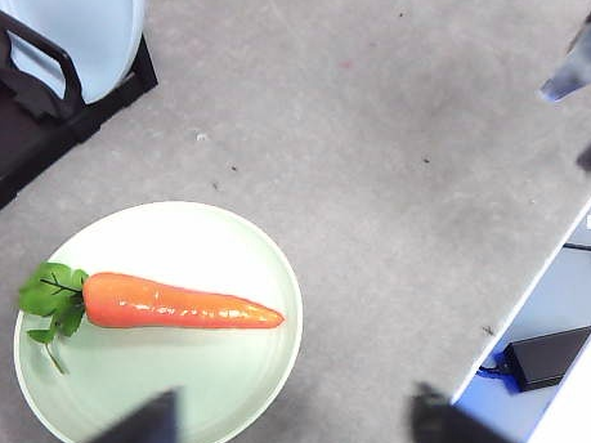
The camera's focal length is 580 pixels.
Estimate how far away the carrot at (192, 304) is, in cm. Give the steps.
Physical size ~ 13.1 cm
Edges: (84, 298), (272, 309)
Size in the image = sqrt((272 - 84)**2 + (309 - 298)**2) = 188 px
Distance = focal length * physical size / size in the image = 580 * 13.1 / 188 = 40.4 cm
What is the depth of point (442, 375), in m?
0.412
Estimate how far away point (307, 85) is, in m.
0.539
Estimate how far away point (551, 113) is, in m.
0.517
